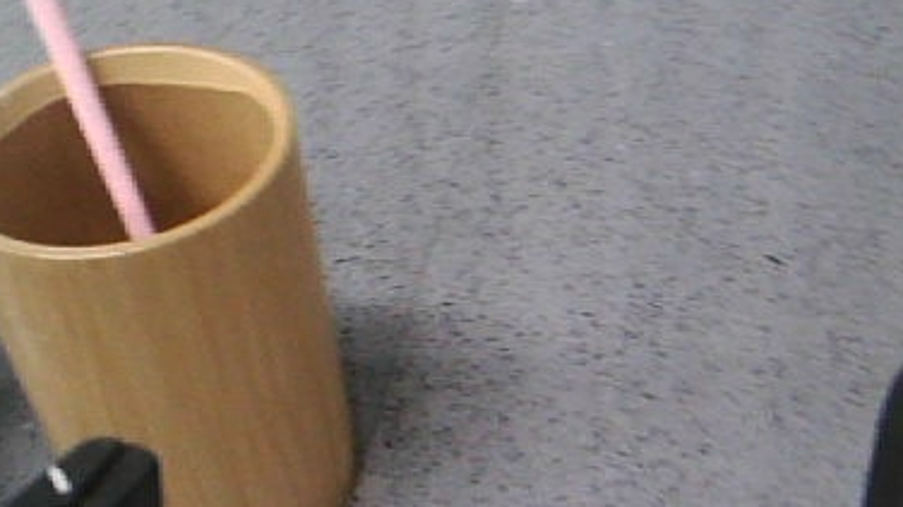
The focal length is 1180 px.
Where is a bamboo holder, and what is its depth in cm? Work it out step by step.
Location: (174, 313)
Endpoints: (7, 351), (325, 287)
Apparent size = sqrt((325 - 7)**2 + (351 - 287)**2) = 324 px
Physical size ~ 7.6 cm
Distance = focal length * physical size / apparent size = 1180 * 7.6 / 324 = 27.7 cm
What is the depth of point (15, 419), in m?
0.382
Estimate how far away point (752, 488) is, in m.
0.350
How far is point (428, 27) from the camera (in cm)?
54.4
